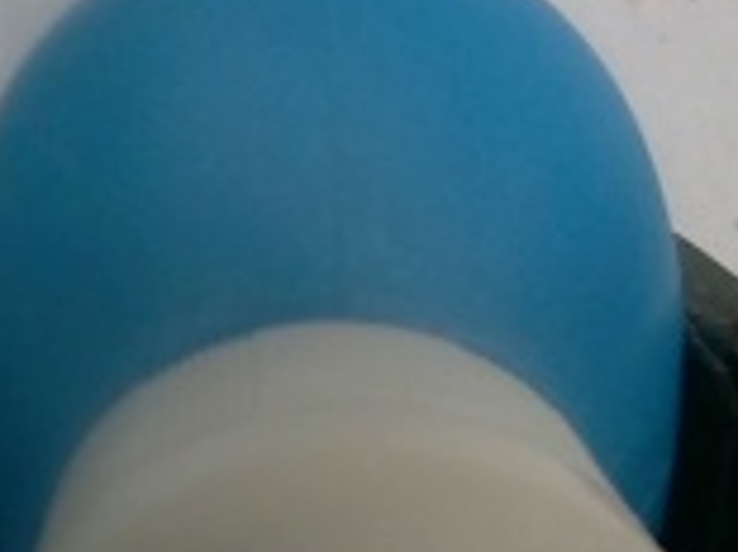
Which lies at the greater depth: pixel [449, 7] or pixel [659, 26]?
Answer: pixel [659, 26]
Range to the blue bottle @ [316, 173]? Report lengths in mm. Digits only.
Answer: 76
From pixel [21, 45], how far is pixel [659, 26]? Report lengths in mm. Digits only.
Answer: 147
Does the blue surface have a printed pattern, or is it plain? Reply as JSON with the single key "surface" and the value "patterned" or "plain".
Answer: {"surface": "plain"}
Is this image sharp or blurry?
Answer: The image is blurry, with soft edges and little fine detail.
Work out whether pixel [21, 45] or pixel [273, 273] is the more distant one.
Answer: pixel [21, 45]
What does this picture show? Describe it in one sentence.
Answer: A close-up of a smooth, rounded blue object with an off-white rounded part in front of it, with a pale surface behind and something dark at the right edge.
